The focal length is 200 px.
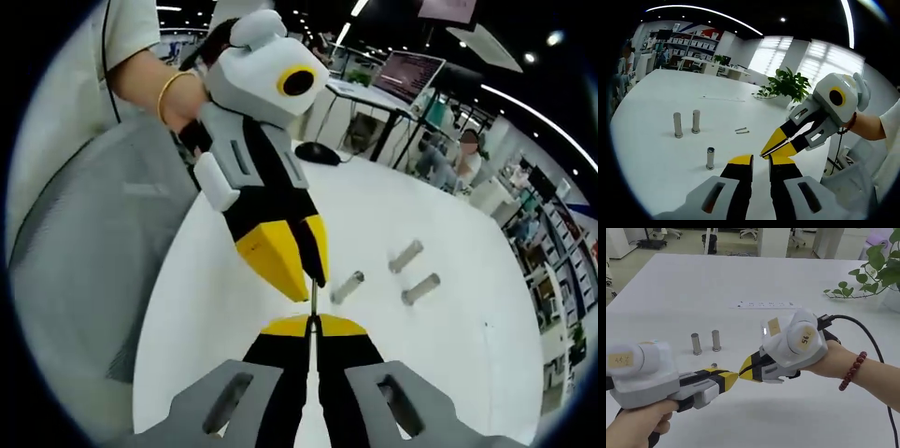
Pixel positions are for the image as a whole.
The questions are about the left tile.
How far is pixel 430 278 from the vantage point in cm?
21.7

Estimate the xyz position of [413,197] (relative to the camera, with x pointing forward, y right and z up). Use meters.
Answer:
(0.475, 0.281, 0.082)

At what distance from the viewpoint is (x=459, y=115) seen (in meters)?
3.223

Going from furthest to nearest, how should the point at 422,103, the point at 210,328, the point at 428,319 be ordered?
the point at 422,103
the point at 428,319
the point at 210,328

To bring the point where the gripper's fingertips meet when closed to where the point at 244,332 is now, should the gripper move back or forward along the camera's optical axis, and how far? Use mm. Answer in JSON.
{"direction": "forward", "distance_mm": 55}

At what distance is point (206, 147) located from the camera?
0.099m

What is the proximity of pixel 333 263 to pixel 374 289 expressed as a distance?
0.069 meters

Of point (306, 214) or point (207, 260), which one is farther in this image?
point (207, 260)

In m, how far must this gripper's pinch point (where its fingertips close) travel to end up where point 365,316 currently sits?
0.135

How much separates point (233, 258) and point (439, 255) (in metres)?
0.386

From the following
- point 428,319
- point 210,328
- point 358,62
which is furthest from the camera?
point 358,62

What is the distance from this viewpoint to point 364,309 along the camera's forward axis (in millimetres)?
234

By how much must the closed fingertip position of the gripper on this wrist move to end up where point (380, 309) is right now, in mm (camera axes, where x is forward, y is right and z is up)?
(113, 92, -49)

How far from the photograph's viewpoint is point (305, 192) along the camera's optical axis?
0.145 m

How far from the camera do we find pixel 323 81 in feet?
0.373

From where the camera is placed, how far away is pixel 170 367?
0.410 ft

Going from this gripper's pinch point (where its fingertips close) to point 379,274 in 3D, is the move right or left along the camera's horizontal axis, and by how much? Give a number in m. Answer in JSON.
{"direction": "right", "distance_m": 0.101}

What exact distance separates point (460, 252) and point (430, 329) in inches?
10.38

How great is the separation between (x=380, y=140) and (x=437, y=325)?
0.767m

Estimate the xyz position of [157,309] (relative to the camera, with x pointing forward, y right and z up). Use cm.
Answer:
(15.9, -16.9, -9.2)

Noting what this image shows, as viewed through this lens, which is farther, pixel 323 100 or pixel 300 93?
pixel 323 100

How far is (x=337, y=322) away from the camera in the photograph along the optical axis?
98mm

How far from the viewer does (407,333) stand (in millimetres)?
222

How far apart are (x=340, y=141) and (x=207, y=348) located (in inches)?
82.77

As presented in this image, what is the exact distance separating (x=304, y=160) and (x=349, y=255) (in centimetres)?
25.1

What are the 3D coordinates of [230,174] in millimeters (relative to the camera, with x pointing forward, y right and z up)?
(93, -40, 28)

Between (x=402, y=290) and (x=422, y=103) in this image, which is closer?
(x=402, y=290)
